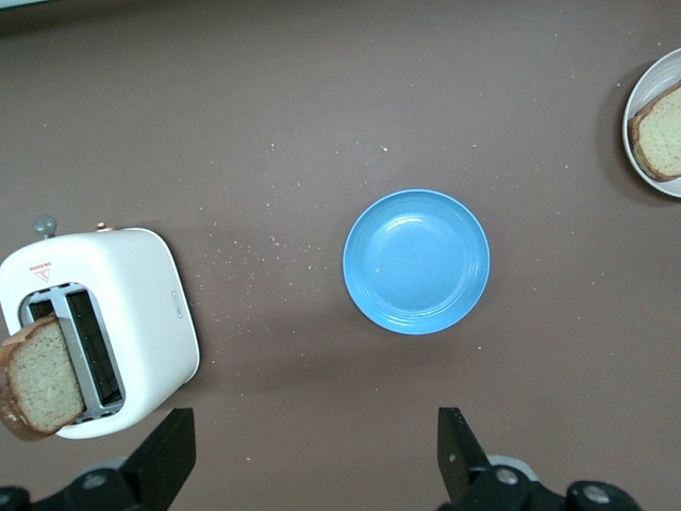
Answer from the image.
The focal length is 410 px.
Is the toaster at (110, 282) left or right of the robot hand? Left.
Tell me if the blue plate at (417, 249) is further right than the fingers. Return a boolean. True
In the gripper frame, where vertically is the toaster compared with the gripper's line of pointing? Up by 15 mm.
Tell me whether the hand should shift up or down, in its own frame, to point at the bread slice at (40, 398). Down.
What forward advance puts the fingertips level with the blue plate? 413 mm.
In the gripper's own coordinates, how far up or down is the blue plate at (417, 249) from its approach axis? Up by 41 mm.
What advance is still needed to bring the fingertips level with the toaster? 270 mm.
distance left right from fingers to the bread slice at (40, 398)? Left by 282 mm.
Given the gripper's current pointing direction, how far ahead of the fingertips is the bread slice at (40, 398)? 222 mm.
